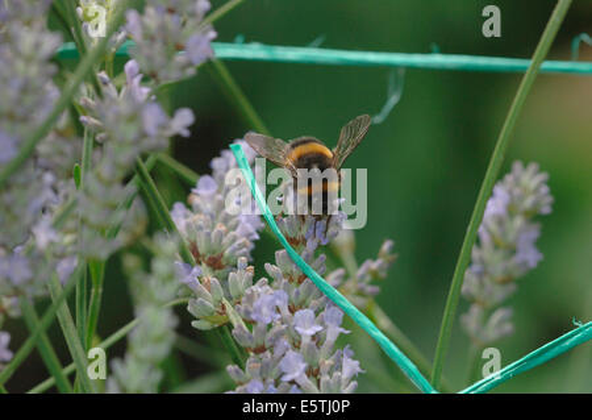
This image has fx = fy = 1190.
As the crow flies, the lavender flower spike @ (504, 250) to the bumblebee @ (312, 157) is 1.7 in.
From the viewpoint of this photo, the bumblebee is 8.3 in away.
Looking through the camera, the lavender flower spike @ (504, 250) is about 8.9 in away.
The range from the camera to point (20, 150) is 5.7 in.
Point (470, 286) appears at a camera distance of 8.9 in.
